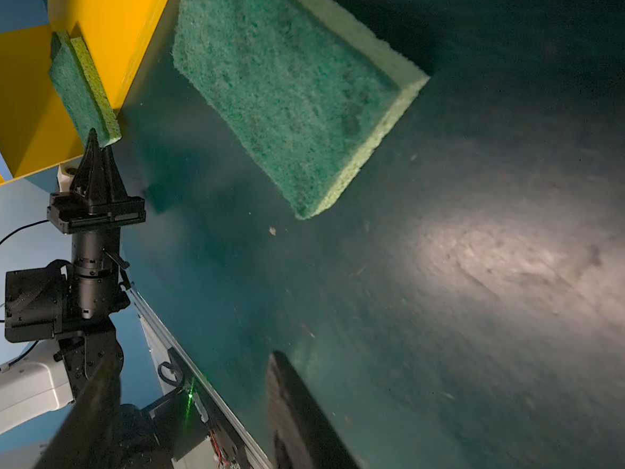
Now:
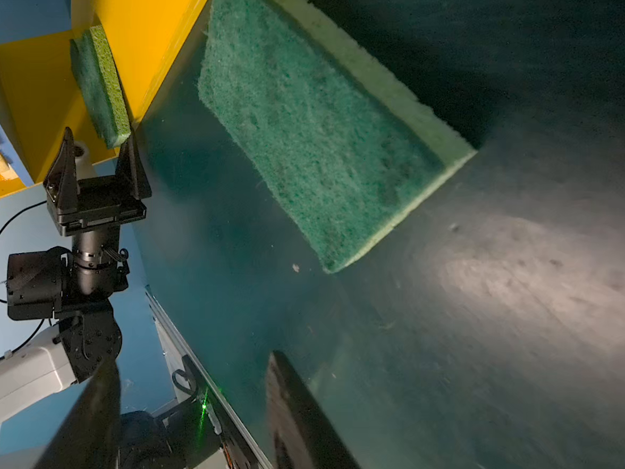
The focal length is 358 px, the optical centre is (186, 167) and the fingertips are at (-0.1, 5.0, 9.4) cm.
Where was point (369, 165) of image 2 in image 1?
[332, 100]
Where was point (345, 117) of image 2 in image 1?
[309, 56]
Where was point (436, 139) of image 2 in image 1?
[392, 67]
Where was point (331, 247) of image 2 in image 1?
[302, 192]
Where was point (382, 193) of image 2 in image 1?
[345, 125]
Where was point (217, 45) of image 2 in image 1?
[189, 8]
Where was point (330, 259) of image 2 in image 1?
[302, 205]
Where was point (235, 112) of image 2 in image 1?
[209, 73]
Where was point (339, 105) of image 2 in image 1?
[303, 44]
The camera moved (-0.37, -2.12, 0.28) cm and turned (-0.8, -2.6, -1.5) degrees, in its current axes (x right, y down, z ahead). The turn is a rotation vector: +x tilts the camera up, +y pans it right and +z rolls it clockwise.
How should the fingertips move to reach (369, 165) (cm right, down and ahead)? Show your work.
In image 1: (332, 100)
Lens distortion: small
Without the rotation = (332, 100) rotated by (0.8, 2.6, 1.5) degrees = (354, 98)
Parallax in y = 98 - 165 = -67 px
Pixels from centre = 98 - 167 = -69 px
Depth = (focal length · move down - pixels from centre · move ahead) / parallax = (358 · (-2.12) - (-69) · 0.28) / (-67) = (-758.96 - (-19.32)) / (-67) = -739.64 / (-67) = 11.0 cm
Right of the camera = (x - centre x) · depth / focal length = (369 - 186) · 11.0 / 358 = 5.6 cm
Down from the camera = (y - centre y) · depth / focal length = (165 - 167) · 11.0 / 358 = -0.1 cm
Offset = (right, down, depth) - fingertips = (5.6, -0.1, 11.0) - (-0.1, 5.0, 9.4) = (5.7, -5.1, 1.6) cm
Between the fingers? no
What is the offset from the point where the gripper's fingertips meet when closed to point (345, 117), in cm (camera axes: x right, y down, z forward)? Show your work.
In image 1: (309, 56)
Lens distortion: small
Without the rotation = (309, 56) rotated by (0.8, 2.6, 1.5) degrees = (331, 52)
Parallax in y = 52 - 117 = -65 px
Pixels from centre = 52 - 167 = -115 px
Depth = (focal length · move down - pixels from centre · move ahead) / parallax = (358 · (-2.12) - (-115) · 0.28) / (-65) = (-758.96 - (-32.2)) / (-65) = -726.76 / (-65) = 11.2 cm
Right of the camera ≈ 5.0 cm
Down from the camera ≈ -1.4 cm
Offset = (right, down, depth) - fingertips = (5.0, -1.4, 11.2) - (-0.1, 5.0, 9.4) = (5.1, -6.4, 1.8) cm
Between the fingers? no
